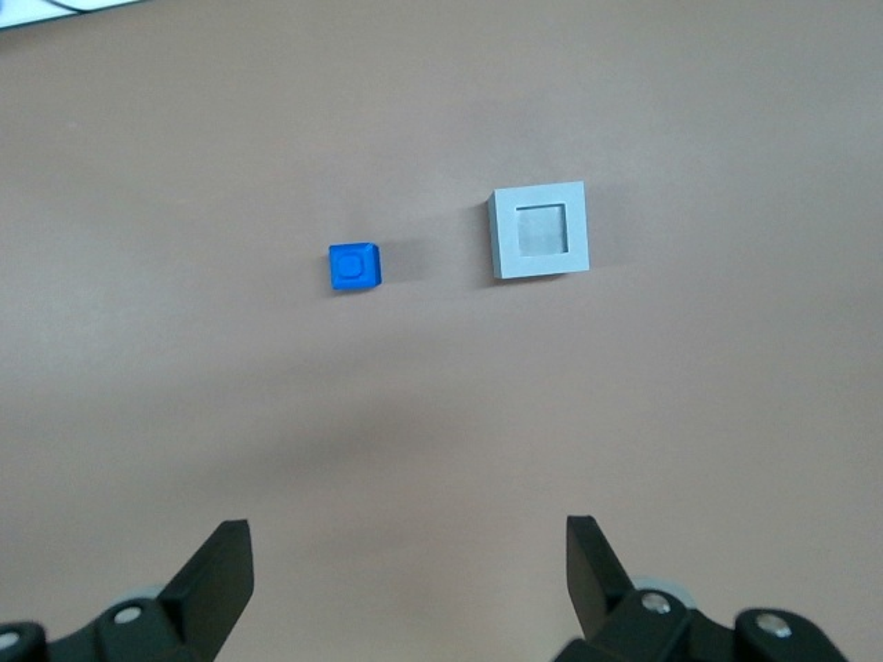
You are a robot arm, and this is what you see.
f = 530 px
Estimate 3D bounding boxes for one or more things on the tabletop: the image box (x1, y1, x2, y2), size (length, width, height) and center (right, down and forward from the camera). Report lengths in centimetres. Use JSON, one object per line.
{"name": "small blue cube", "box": [328, 243, 382, 290], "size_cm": [4.7, 4.6, 8.8], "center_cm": [-8.9, -7.0, 57.5]}

